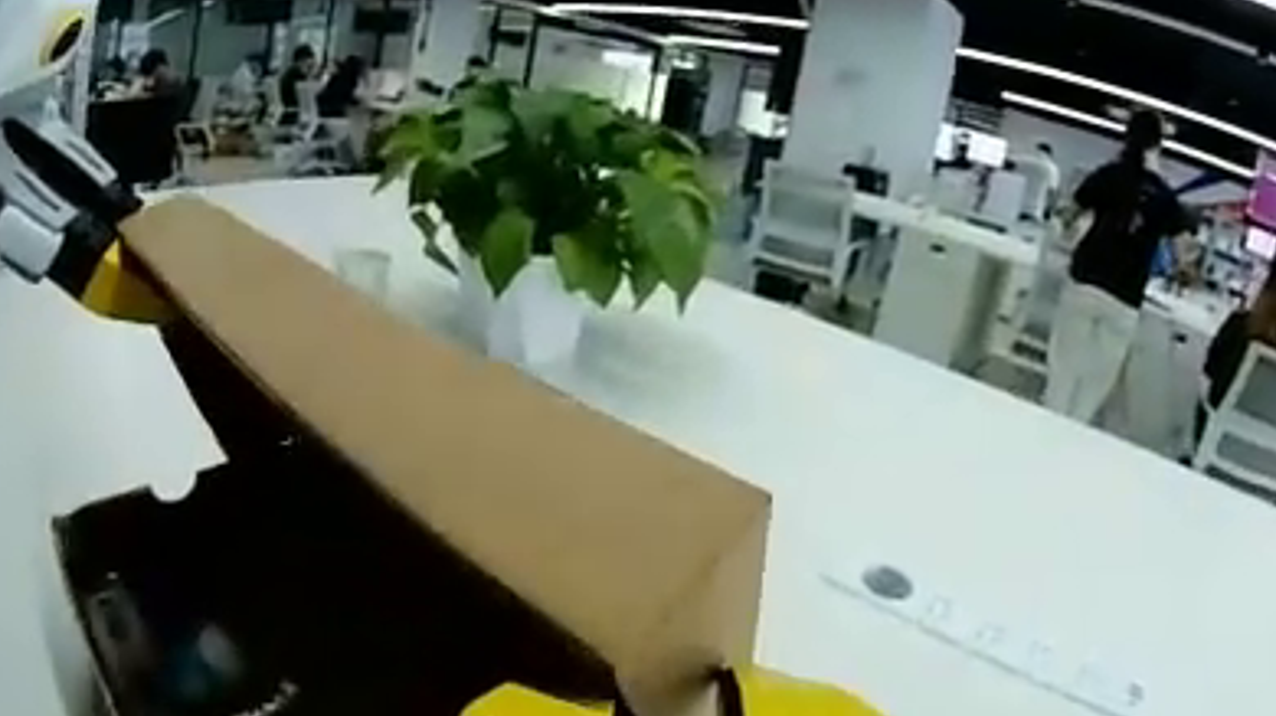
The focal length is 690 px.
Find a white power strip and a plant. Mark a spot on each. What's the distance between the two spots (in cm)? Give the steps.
White power strip: pixel (891, 593), depth: about 46.3 cm
Plant: pixel (534, 171), depth: about 61.0 cm
Gap in the image plane: about 44.1 cm
Depth gap = 61.0 - 46.3 = 14.7 cm
Total distance = sqrt(gap in the image plane^2 + depth gap^2) = sqrt(44.1^2 + 14.7^2) = 46.5 cm
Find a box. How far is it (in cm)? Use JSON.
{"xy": [354, 596], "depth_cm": 28.3}
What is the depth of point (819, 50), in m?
5.17
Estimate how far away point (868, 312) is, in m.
3.39
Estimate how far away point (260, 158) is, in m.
4.31
